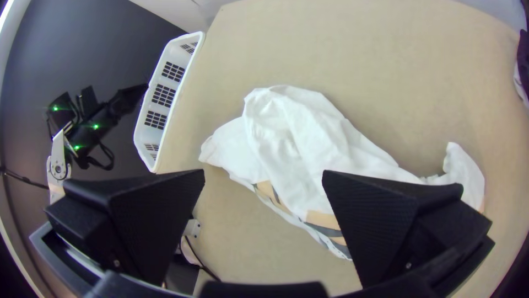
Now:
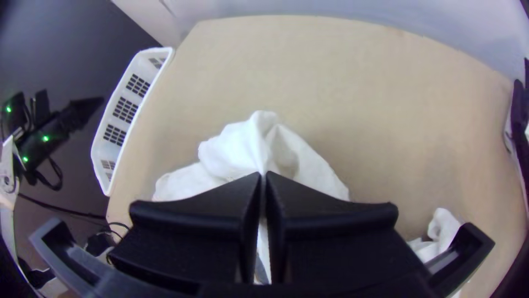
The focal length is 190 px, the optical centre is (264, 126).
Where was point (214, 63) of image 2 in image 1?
[243, 39]
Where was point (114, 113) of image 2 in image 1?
[153, 100]
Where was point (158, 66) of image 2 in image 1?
[190, 51]
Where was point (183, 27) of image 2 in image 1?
[207, 14]
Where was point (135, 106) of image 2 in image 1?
[173, 90]
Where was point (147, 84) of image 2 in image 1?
[181, 69]
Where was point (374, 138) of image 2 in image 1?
[385, 83]
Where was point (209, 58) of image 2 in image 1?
[238, 35]
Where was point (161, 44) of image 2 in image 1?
[189, 32]
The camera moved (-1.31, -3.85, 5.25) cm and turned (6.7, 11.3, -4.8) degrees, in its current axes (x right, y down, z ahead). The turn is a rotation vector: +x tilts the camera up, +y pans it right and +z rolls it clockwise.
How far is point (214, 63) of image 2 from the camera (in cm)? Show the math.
Match in image 1: (243, 39)
Lens distortion: too large to triangulate
Depth ≈ 42.5 cm
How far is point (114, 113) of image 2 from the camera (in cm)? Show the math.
Match in image 1: (153, 100)
Lens distortion: too large to triangulate
Depth ≈ 68.9 cm
